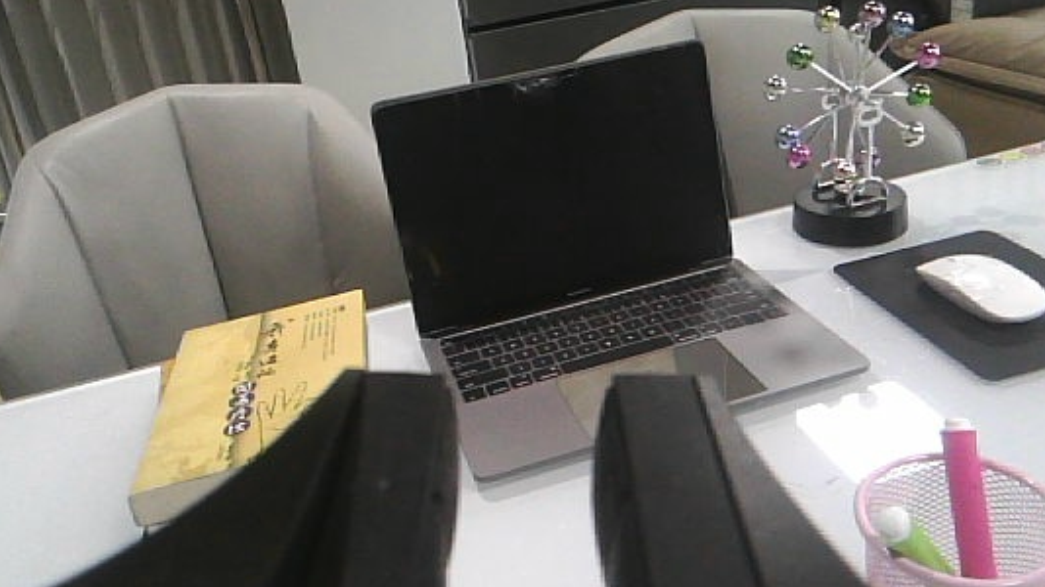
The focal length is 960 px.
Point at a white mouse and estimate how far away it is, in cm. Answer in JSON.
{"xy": [985, 286], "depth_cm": 76.0}
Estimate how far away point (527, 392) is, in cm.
72.5
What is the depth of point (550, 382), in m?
0.73
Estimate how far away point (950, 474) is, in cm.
44.7
